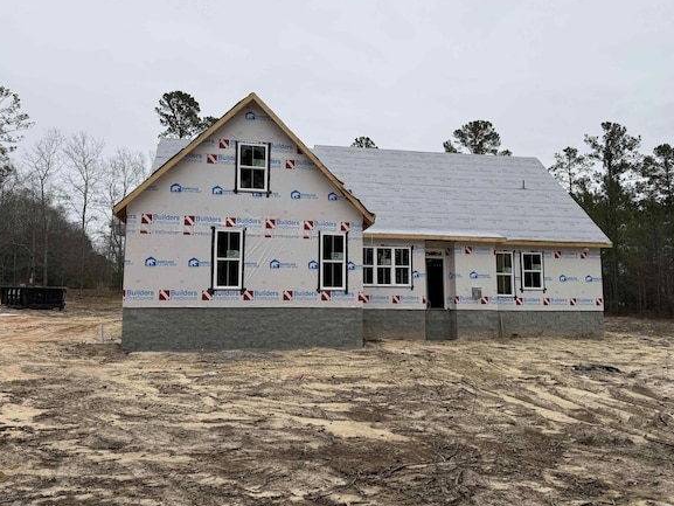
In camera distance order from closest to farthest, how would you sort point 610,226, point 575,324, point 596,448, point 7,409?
point 596,448, point 7,409, point 575,324, point 610,226

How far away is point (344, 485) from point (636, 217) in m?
34.6

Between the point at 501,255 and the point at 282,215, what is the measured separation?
29.2 feet

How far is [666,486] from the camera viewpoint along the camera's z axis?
465cm

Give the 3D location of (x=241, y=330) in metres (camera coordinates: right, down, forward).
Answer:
(-2.70, 2.17, 14.13)

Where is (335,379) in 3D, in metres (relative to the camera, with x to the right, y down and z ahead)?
(-0.02, 2.56, 10.14)

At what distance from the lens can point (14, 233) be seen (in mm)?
42798

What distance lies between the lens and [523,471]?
501 cm

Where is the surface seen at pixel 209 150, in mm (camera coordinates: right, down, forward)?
(-3667, -2968, 14414)

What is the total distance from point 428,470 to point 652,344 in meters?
15.8

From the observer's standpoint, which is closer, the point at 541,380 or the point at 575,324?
the point at 541,380

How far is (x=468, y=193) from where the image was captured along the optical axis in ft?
67.8

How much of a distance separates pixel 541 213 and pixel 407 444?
16657mm

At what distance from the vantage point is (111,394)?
8.42 m

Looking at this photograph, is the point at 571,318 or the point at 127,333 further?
the point at 571,318

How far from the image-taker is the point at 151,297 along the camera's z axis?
1367 cm

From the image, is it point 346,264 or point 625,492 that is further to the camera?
point 346,264

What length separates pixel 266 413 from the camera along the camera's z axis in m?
7.36

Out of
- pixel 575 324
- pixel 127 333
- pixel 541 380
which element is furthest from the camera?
pixel 575 324

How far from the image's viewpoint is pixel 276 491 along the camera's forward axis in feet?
14.6

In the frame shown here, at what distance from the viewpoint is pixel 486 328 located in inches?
700

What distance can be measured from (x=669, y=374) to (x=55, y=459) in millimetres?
11485

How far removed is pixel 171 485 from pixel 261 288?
9.87 meters
